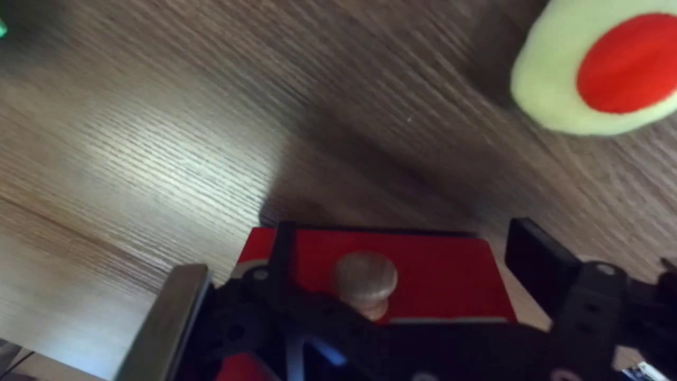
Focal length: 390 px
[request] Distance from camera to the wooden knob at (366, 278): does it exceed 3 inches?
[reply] yep
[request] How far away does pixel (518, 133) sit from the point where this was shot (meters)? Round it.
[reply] 0.16
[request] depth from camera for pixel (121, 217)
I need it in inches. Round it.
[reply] 8
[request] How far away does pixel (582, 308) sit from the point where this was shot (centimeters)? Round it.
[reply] 9
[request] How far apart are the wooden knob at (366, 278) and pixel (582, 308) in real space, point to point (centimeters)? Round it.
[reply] 7
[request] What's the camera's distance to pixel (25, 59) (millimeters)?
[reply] 162
